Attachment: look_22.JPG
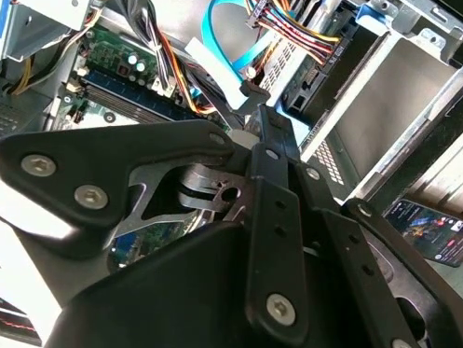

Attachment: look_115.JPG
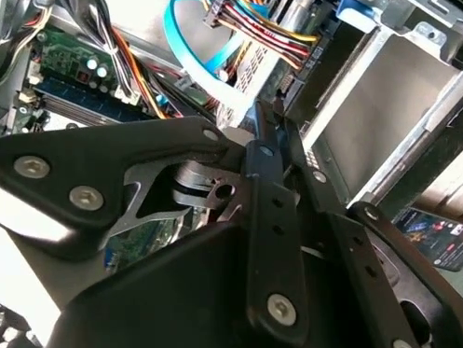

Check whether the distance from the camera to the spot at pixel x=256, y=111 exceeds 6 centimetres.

yes

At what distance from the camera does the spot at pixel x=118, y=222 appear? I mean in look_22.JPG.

7.4 centimetres

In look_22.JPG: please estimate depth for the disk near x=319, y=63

21.0 centimetres

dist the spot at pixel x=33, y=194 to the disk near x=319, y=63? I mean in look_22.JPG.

18.0 centimetres

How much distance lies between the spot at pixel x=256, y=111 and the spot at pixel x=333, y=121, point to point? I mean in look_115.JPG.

18.4 centimetres

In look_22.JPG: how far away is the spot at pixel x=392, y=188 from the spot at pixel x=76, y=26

20.8 centimetres

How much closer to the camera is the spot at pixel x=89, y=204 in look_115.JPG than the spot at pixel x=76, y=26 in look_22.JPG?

11.8 centimetres

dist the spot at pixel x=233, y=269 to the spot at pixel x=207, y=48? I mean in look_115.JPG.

27.4 centimetres

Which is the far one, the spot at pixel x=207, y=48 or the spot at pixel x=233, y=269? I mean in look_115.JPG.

the spot at pixel x=207, y=48

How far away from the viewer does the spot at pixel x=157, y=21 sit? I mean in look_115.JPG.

30.6 centimetres

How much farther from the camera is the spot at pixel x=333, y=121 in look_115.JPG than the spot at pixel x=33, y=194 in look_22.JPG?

24.4 centimetres

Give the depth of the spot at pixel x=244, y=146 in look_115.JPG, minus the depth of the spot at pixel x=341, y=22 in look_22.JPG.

-7.5 centimetres

